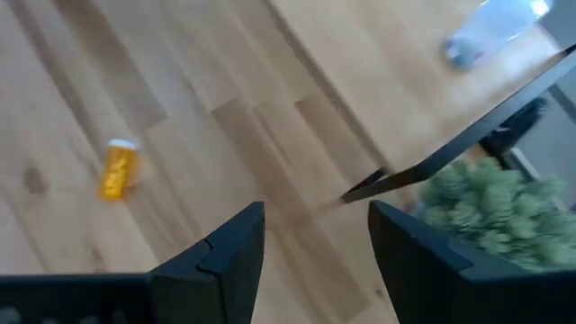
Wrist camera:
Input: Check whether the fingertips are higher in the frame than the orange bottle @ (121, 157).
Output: no
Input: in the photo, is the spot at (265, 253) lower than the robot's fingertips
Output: yes
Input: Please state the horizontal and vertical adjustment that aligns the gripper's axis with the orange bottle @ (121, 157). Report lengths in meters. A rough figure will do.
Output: 0.20 m left / 0.05 m down
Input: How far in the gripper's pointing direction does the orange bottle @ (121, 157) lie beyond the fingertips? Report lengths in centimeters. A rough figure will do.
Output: roughly 20 cm
